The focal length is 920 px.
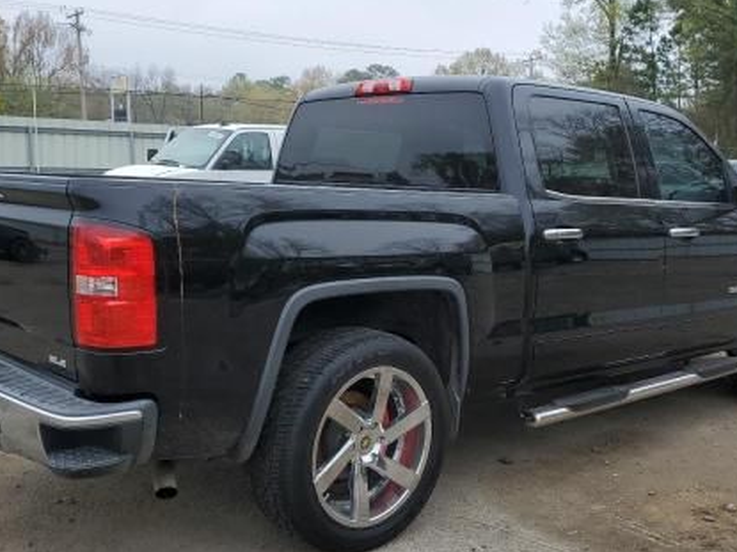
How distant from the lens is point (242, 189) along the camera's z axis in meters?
3.12

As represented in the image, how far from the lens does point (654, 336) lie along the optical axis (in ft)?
16.0

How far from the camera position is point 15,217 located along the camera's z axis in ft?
10.6

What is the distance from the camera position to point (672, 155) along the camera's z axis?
514 centimetres

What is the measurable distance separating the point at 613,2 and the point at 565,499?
45.8 metres

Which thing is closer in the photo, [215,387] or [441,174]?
[215,387]

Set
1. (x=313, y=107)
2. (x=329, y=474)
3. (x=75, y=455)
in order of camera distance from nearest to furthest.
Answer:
(x=75, y=455) → (x=329, y=474) → (x=313, y=107)

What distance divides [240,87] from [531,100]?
145 feet

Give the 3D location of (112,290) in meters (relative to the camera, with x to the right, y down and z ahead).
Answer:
(-0.80, 0.04, 2.87)

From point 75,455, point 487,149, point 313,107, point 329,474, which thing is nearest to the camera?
point 75,455

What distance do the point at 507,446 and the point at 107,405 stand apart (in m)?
2.72

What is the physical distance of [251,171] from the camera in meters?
12.7

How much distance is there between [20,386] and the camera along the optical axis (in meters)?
3.09

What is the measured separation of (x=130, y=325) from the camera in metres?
2.90

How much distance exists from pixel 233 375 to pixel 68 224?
73 centimetres

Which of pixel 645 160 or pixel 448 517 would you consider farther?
pixel 645 160

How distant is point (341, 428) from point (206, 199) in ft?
3.53

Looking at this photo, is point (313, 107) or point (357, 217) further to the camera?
point (313, 107)

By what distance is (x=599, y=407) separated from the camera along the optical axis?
4.41 m

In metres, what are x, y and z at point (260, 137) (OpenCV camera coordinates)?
(-1.52, -1.94, 12.99)

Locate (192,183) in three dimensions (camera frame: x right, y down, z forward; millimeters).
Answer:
(-582, -305, 3053)

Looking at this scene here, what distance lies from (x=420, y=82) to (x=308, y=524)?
2.24m

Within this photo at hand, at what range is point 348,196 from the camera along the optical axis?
342 cm
